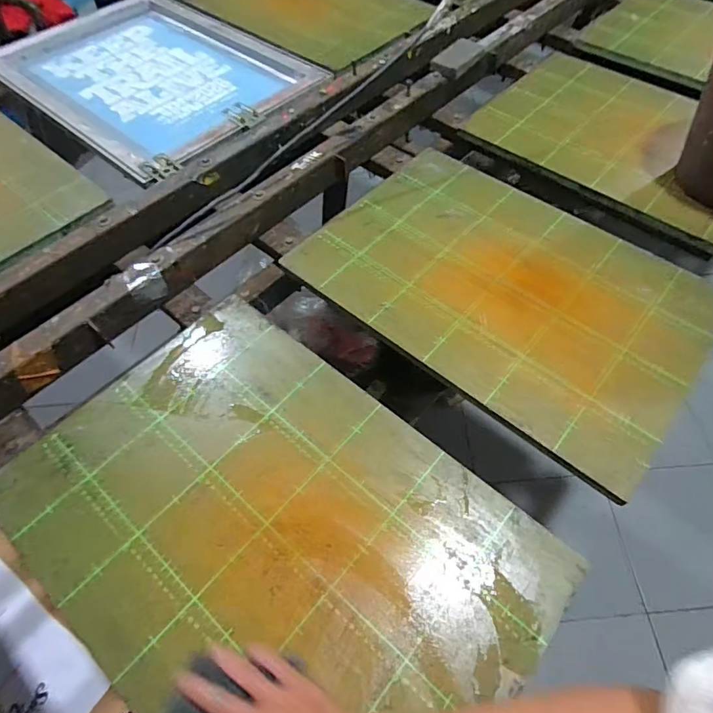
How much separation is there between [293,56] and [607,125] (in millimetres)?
703

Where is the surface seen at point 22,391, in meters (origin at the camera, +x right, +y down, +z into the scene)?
(-0.430, 0.046, 0.633)

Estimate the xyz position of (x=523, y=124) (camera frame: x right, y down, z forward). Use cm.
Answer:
(33.8, -46.6, 93.8)

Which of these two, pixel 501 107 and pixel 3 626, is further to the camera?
pixel 3 626

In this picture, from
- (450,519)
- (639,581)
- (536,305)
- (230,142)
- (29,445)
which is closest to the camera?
(450,519)

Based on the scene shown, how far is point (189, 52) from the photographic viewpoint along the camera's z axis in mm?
1160

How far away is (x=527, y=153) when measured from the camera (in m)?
0.897

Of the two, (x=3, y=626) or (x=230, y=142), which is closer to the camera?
(x=230, y=142)

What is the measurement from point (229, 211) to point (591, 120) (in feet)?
2.480

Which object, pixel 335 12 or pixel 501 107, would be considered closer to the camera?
pixel 501 107

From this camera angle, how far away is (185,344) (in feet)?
2.231

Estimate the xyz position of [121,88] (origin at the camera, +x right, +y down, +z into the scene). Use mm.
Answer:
(-515, -591, 1086)

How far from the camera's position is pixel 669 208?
793mm

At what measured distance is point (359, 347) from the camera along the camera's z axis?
1.246 meters

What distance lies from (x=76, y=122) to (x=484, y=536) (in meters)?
1.087

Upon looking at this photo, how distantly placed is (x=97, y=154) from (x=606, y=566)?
5.375ft

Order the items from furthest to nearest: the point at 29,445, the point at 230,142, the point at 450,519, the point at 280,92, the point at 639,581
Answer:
1. the point at 639,581
2. the point at 280,92
3. the point at 230,142
4. the point at 29,445
5. the point at 450,519

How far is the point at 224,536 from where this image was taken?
52.9 centimetres

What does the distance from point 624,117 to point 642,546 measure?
3.676 ft

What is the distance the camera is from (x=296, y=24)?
1.310 m

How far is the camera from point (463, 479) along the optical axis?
1.792 ft

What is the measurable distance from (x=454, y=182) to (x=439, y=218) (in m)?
0.095

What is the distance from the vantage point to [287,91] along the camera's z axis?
3.269 feet
